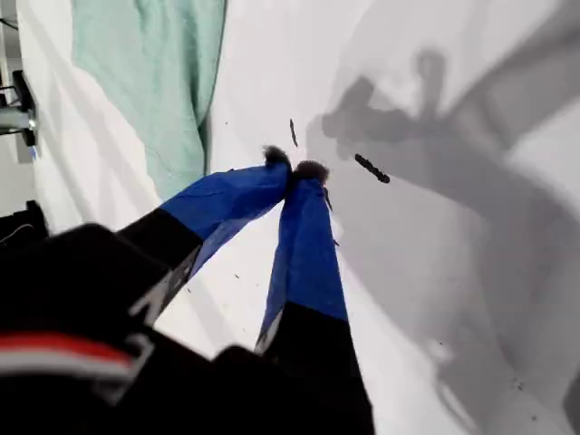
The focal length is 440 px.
Tell me how far it is between the shirt located at (155,73) and the point at (206,35). Answer: 7.1 cm
how far between the point at (207,313) and the point at (563,202) Answer: 24.8 cm
the depth at the shirt located at (155,73)? Answer: 27.1 cm
So how far is the point at (434,281) from the point at (105,26)? Answer: 28.2 cm
What's the distance to the point at (494,83) from the camera position? Answer: 11.9 cm
So how far away from us is the point at (206,35) in this picture? Answer: 21.4 cm
What's the camera depth reading for the point at (207,313)? Answer: 31.6 cm
How far does the camera sit from the point at (105,26)? Answer: 31.1 cm
